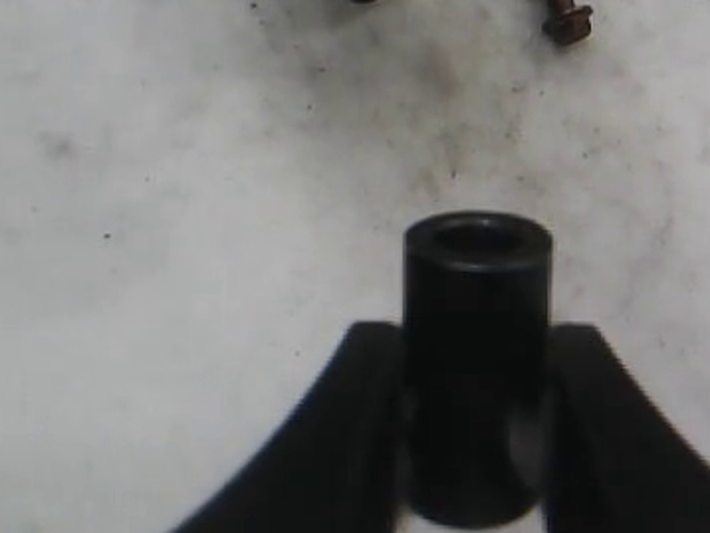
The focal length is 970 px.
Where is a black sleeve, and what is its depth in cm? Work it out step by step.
Position in the image: (474, 357)
Opposite edges: (475, 211), (475, 530)
Apparent size = 530 - 211 = 319 px
Real size ≈ 3.6 cm
Distance from the camera = focal length × real size / apparent size = 970 × 3.6 / 319 = 10.9 cm
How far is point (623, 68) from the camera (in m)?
0.380
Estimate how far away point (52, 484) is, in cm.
30.7
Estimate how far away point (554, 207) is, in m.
0.362
